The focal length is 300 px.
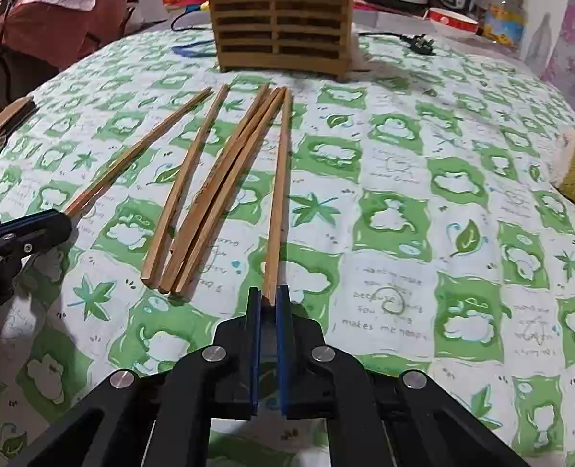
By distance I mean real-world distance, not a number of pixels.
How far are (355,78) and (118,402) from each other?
31.3 centimetres

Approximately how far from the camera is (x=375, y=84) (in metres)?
0.260

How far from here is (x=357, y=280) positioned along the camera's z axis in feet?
0.437

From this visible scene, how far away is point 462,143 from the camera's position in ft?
0.658

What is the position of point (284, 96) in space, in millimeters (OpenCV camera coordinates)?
(-1, -120, 240)

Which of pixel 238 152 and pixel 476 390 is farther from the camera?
pixel 238 152

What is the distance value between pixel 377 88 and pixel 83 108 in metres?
0.322

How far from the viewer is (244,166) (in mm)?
183

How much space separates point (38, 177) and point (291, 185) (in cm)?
21.7

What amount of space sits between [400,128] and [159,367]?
22.4 cm

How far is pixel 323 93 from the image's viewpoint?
0.247 metres

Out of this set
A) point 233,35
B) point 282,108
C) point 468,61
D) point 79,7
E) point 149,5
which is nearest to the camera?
point 282,108

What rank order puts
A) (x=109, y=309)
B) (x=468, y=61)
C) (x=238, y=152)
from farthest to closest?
(x=468, y=61), (x=238, y=152), (x=109, y=309)

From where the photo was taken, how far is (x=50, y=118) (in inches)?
9.93

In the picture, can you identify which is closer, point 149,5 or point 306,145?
point 306,145

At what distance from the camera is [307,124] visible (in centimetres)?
21.3

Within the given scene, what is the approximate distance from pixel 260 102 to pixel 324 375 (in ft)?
0.728

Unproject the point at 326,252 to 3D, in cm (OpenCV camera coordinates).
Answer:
(1.9, 0.9, 14.3)

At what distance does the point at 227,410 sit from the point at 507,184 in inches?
8.80

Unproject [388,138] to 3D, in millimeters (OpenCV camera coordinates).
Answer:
(75, -69, 200)

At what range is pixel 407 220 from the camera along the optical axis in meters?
0.154

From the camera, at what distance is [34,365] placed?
0.314ft

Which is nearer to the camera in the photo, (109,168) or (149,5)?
(109,168)
